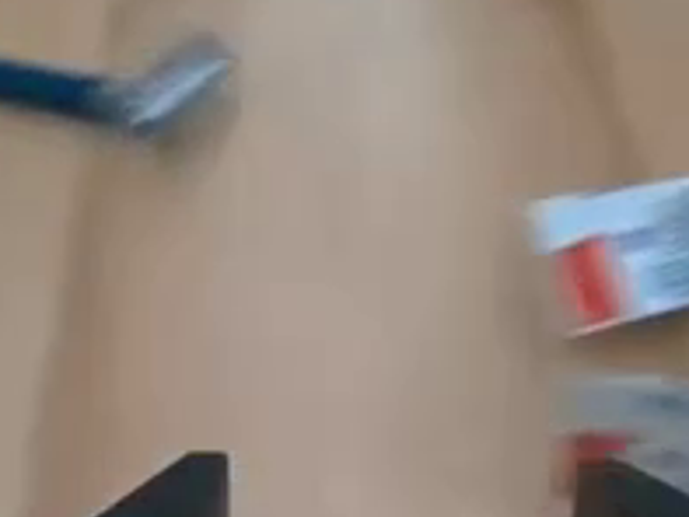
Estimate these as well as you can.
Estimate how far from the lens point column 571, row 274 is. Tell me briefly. 22.8cm, roughly.
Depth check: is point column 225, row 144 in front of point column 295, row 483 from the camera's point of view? No.
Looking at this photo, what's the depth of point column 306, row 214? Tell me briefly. The depth is 27.3cm.
